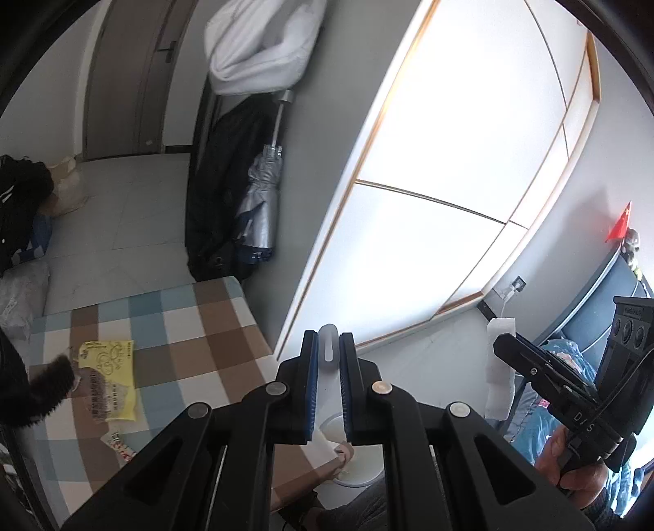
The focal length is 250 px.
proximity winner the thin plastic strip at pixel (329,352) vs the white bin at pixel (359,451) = thin plastic strip
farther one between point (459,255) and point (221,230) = point (459,255)
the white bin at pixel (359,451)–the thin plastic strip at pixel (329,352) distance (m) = 0.667
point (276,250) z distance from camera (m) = 0.504
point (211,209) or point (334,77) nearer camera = point (334,77)
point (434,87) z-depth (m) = 0.252
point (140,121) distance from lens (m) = 1.453
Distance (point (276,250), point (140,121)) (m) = 2.258
